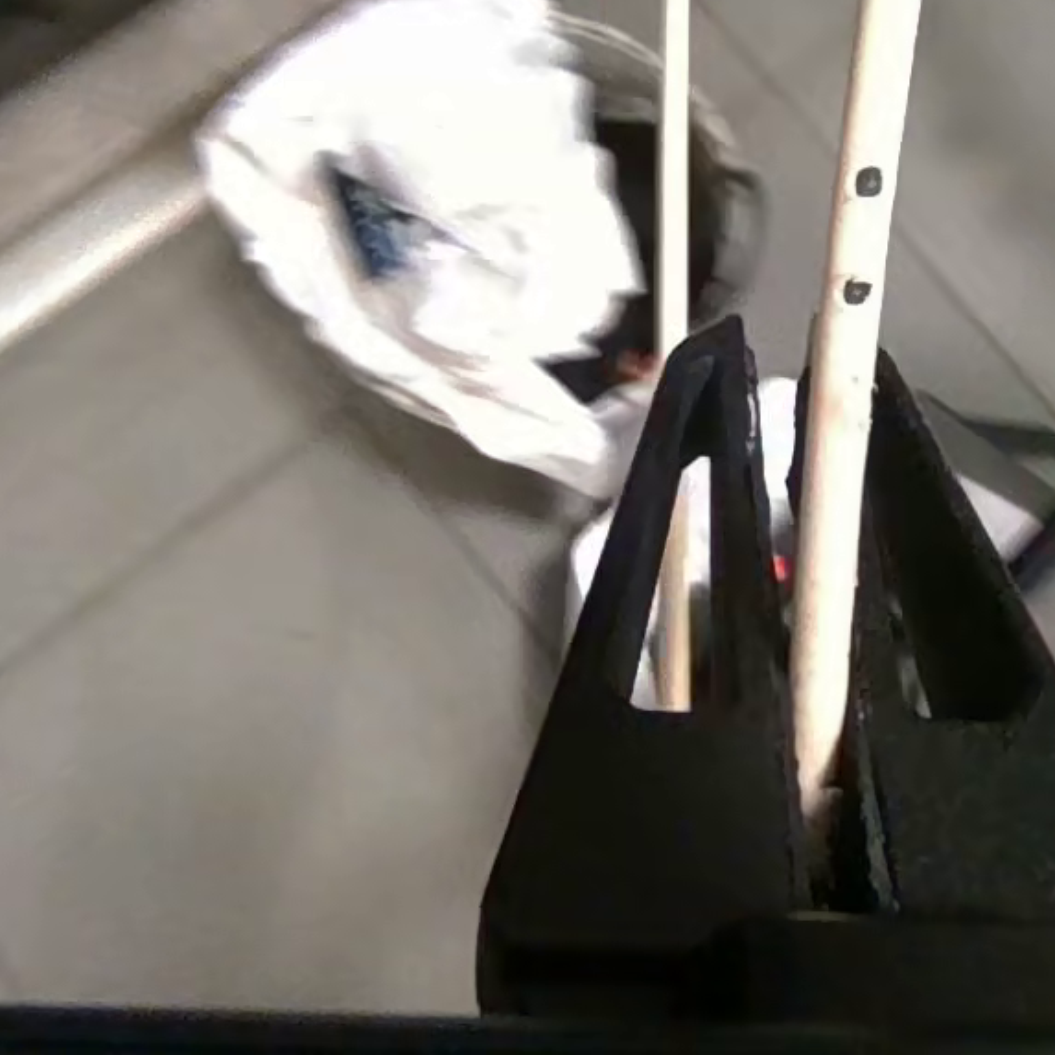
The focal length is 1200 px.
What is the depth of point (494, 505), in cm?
132.5
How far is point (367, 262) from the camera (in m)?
0.895
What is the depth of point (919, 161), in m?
1.429
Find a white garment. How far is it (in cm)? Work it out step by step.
Location: (457, 284)
Edges: (329, 18), (606, 470)
Apparent span = sqrt((606 - 329)^2 + (470 - 18)^2) = 530 px
Actual span: about 42.4 cm
Depth = focal length * actual span / apparent span = 1200 * 42.4 / 530 = 96.0 cm
